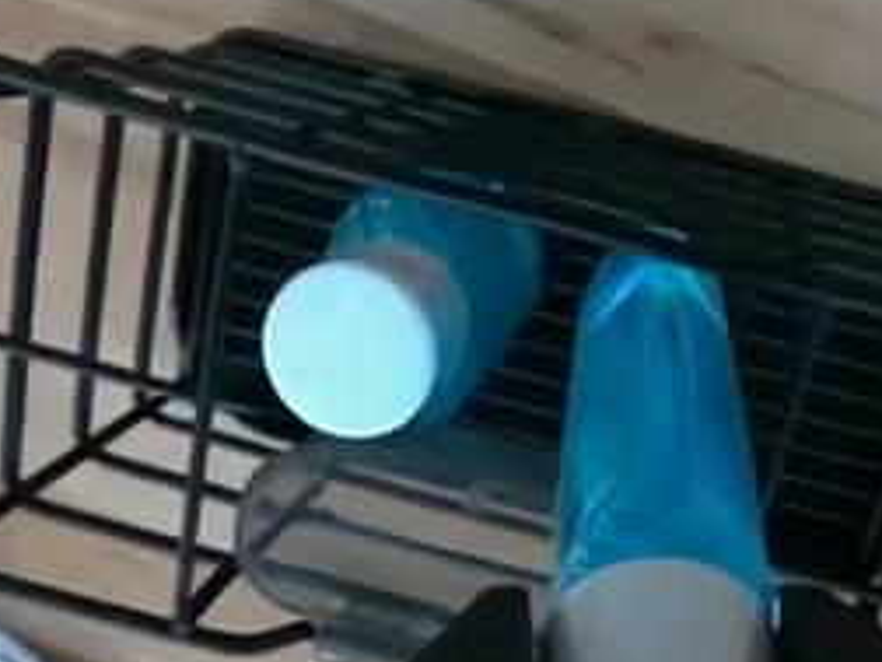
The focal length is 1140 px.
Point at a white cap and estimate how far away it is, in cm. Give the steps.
Position in the image: (362, 313)
Edges: (362, 257), (362, 436)
Size in pixels = 436 - 257 = 179 px
Physical size: about 2.2 cm
Distance = focal length * physical size / size in pixels = 1140 * 2.2 / 179 = 14.0 cm
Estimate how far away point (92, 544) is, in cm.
27.6
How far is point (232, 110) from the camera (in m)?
0.172
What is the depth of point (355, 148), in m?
0.164
